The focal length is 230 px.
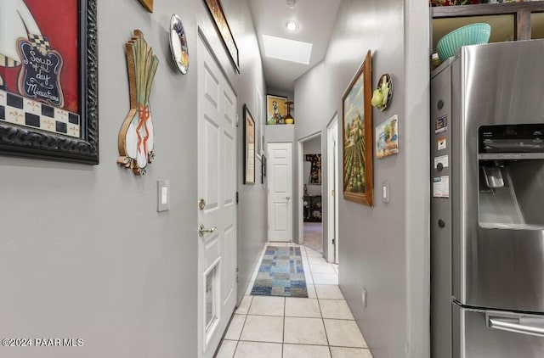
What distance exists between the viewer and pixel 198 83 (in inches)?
53.4

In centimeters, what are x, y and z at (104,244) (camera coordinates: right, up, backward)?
(-47, -18, -65)

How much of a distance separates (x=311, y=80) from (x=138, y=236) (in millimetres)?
4113

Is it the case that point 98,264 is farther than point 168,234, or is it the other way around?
point 168,234

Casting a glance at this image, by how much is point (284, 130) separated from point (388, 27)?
134 inches

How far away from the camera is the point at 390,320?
1360mm

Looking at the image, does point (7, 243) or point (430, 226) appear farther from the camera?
point (430, 226)

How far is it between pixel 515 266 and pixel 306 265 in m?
2.70

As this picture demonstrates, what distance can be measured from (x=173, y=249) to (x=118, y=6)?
926mm

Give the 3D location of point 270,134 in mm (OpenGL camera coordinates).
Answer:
(-26, 916, -4797)

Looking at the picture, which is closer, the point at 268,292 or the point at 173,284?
the point at 173,284

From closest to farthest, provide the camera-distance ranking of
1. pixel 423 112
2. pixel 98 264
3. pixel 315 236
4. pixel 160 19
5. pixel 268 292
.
1. pixel 98 264
2. pixel 160 19
3. pixel 423 112
4. pixel 268 292
5. pixel 315 236

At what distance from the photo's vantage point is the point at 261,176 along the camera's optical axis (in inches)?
151

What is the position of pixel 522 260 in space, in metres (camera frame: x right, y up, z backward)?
(1.03, -0.34, -0.96)

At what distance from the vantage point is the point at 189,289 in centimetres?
123

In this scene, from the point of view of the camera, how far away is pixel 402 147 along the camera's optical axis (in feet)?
4.02

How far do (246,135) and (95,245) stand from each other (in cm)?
208

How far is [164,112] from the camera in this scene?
3.22 ft

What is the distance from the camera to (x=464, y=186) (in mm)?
1010

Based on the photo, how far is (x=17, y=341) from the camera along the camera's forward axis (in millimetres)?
444

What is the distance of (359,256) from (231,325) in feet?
4.10

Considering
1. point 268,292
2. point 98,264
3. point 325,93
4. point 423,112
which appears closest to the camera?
point 98,264

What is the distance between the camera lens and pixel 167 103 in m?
1.00
